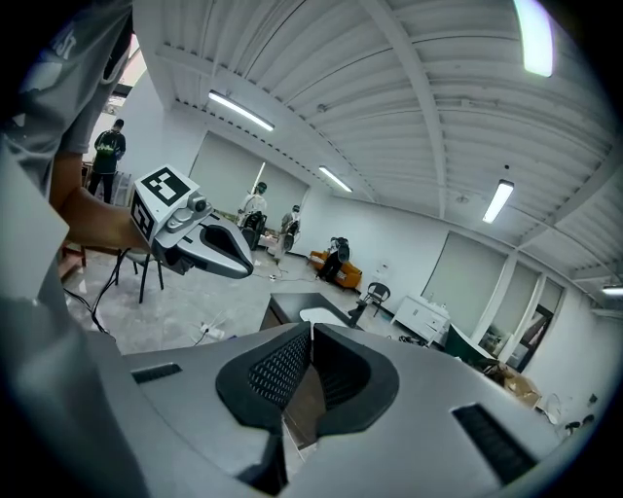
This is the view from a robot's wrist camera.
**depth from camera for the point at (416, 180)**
2.28m

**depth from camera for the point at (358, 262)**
4.17m

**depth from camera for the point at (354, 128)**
1.76m

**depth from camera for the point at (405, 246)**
3.36m

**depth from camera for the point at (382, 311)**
3.33m

